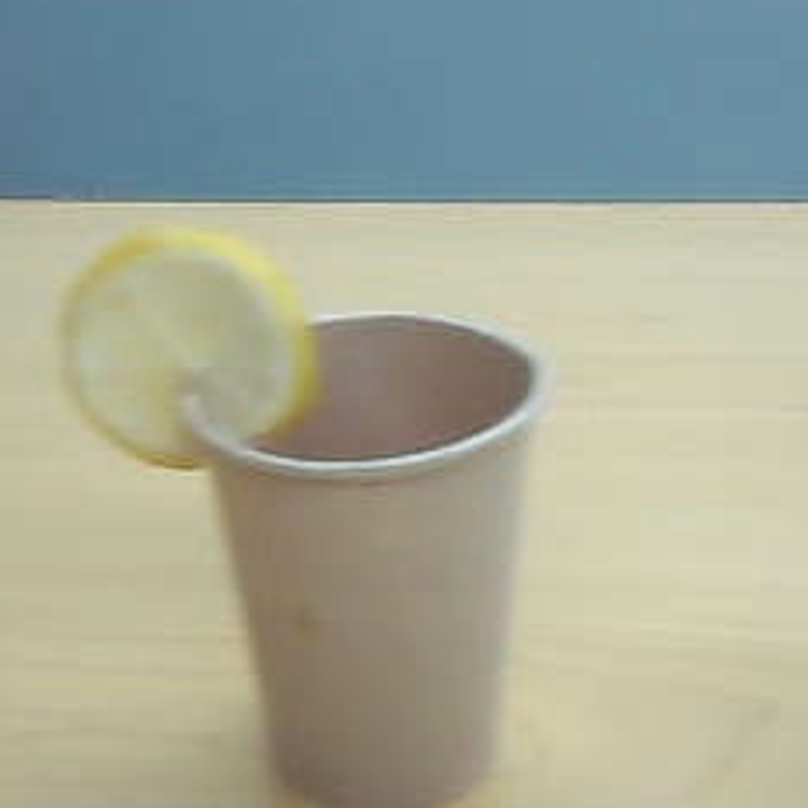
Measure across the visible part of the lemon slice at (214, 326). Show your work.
Physical size: about 5.3 cm
Endpoints: (72, 397), (291, 288)
Size in pixels = sqrt((291 - 72)^2 + (397 - 288)^2) = 245 px
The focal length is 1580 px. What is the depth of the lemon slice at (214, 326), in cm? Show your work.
Depth = focal length * physical size / size in pixels = 1580 * 5.3 / 245 = 34.2 cm
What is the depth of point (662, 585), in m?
0.428
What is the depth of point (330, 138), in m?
0.713
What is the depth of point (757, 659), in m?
0.397
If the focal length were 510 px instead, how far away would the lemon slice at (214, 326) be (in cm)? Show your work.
Depth = focal length * physical size / size in pixels = 510 * 5.3 / 245 = 11.0 cm
